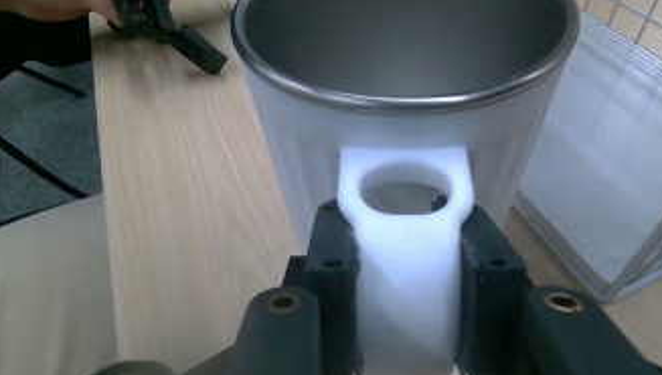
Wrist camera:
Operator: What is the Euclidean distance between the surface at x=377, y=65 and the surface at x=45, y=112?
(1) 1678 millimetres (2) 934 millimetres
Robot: 1
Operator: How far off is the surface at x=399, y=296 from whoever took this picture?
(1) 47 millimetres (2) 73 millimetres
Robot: 2
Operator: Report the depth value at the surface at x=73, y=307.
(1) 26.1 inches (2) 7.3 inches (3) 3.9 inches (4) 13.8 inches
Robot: 4
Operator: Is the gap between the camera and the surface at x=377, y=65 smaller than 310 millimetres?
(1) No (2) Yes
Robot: 2
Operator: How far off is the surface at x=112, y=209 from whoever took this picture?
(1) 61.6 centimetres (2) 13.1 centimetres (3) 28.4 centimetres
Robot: 3
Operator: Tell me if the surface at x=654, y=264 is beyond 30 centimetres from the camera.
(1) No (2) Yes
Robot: 1
